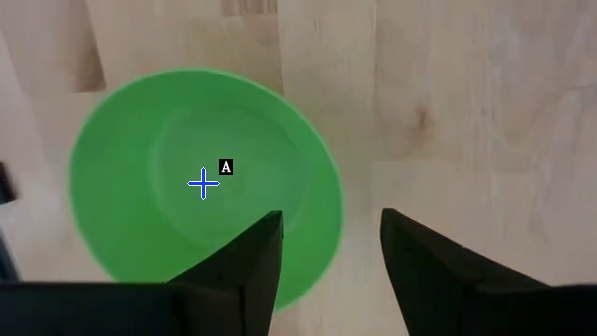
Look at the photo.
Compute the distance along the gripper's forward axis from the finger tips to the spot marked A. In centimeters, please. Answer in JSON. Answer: {"answer_cm": 5.5}
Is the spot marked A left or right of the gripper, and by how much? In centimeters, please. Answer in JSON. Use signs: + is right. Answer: {"right_cm": -6.5}
